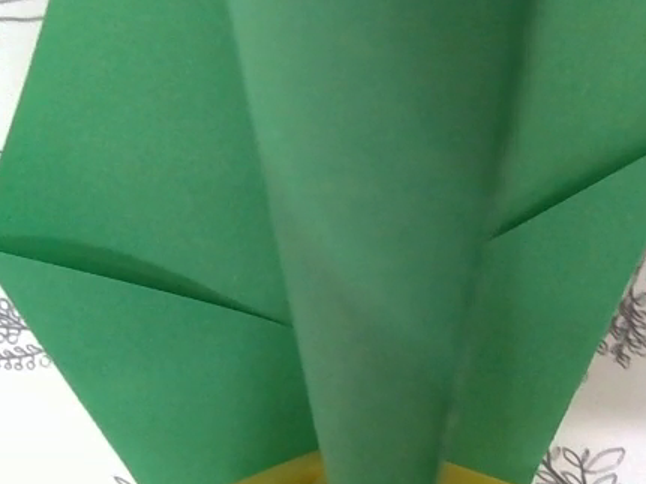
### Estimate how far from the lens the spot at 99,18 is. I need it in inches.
2.8 inches

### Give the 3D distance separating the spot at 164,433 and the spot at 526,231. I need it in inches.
2.4 inches

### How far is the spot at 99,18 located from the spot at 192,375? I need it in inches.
1.9 inches

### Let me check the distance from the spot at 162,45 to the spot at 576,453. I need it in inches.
3.3 inches

